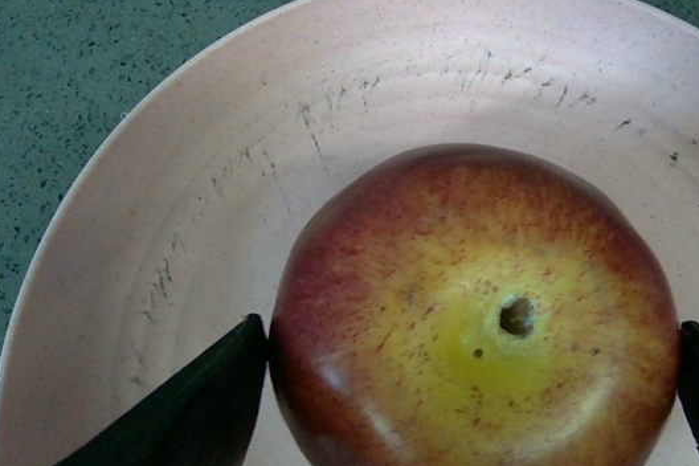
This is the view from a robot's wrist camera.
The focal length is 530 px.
What depth would a depth sensor at the camera report for the apple at pixel (473, 352)?
1: 9.2 inches 2: 5.3 inches 3: 3.1 inches 4: 15.8 inches
3
